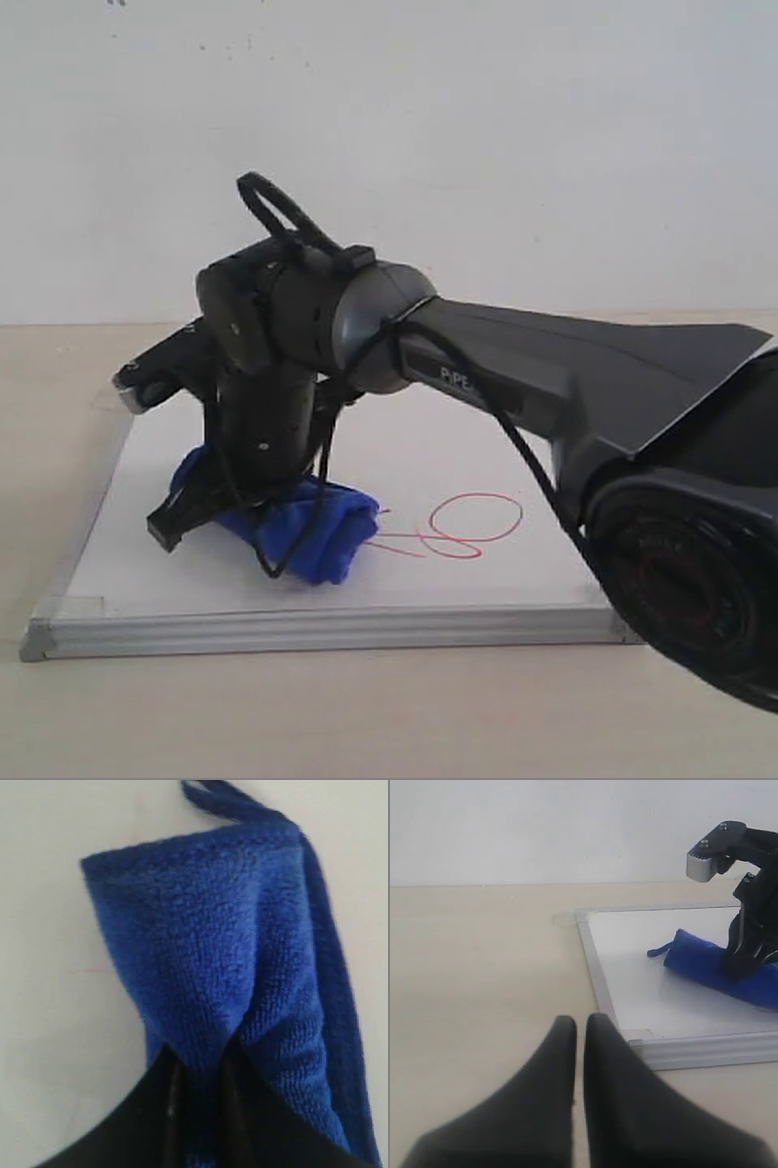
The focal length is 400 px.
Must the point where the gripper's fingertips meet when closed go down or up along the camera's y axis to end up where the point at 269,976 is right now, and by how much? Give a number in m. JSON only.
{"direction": "up", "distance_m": 0.026}

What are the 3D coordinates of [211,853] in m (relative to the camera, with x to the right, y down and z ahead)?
(0.004, -0.029, 0.095)

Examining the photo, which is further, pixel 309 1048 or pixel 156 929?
pixel 309 1048

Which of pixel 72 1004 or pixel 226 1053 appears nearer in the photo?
pixel 226 1053

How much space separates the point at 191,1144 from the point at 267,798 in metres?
0.11

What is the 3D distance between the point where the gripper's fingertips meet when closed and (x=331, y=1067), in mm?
51

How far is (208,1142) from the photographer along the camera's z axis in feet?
0.32

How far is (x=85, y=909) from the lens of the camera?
0.13m

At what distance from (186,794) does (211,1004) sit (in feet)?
0.25

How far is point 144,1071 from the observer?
0.14m

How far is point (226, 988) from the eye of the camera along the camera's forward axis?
9.9 cm

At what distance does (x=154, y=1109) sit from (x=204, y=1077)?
1.7 cm

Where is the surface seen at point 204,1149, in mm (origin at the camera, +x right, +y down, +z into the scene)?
(2, 42, 98)

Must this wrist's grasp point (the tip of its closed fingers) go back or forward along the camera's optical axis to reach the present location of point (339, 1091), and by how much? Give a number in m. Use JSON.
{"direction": "forward", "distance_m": 0.022}

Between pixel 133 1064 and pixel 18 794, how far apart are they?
0.10 metres

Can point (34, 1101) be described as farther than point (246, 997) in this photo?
Yes

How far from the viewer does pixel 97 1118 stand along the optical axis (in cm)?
13.8

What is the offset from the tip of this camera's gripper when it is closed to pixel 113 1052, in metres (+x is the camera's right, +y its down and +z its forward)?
(-0.029, 0.000, 0.016)

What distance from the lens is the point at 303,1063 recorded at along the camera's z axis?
11.7 centimetres

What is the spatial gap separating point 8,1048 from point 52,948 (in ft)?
0.12

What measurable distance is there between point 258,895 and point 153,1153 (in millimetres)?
65

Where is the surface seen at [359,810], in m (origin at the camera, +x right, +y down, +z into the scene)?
(0.058, -0.057, 0.137)

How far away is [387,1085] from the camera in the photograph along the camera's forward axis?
0.476ft

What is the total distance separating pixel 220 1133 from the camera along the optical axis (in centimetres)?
9.4

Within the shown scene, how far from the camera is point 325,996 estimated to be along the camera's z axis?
0.14m
